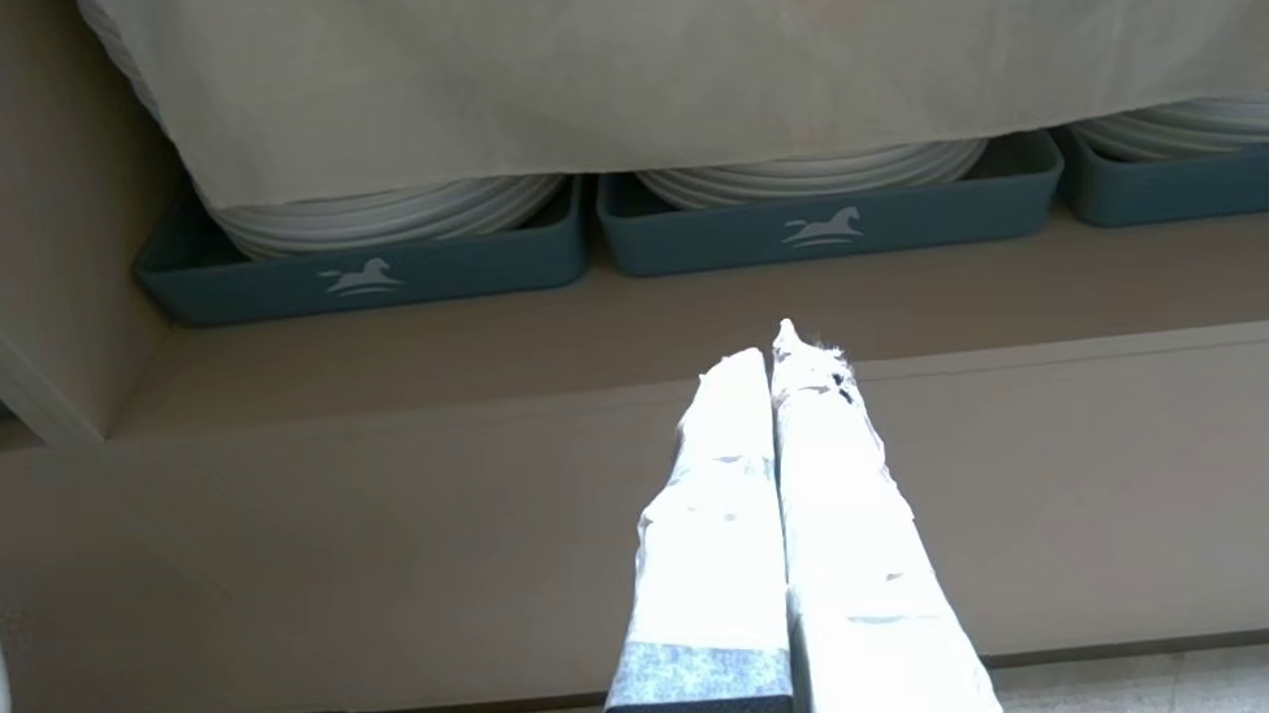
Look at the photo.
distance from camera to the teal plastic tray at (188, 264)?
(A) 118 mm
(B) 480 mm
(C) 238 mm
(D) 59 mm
(B)
